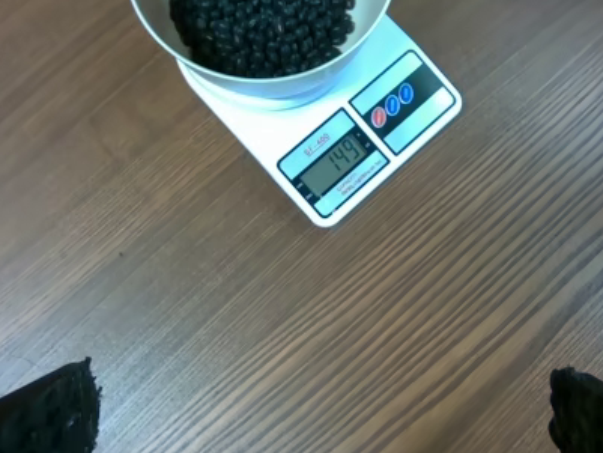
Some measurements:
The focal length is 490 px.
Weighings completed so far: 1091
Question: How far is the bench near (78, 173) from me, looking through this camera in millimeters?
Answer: Its depth is about 387 millimeters.

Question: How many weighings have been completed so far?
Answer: 1091 weighings have been completed so far.

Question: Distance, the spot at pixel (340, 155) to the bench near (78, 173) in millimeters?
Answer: Roughly 202 millimeters in a straight line.

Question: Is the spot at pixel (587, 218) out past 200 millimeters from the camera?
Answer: Yep

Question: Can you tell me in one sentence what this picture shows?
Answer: A bowl of small black beans or similar pieces sits on a white digital scale on a brown wood-grain surface.

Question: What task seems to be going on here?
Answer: Weighing dark, bean-like pieces

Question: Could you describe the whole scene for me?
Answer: A white digital kitchen scale rests at an angle on a brown wood-grain surface, holding a pale bowl of small, dark, bean-like pieces. The scale has a small display and a panel with one red and two blue buttons. Dark gripper fingers poke in at the lower left and lower right corners.

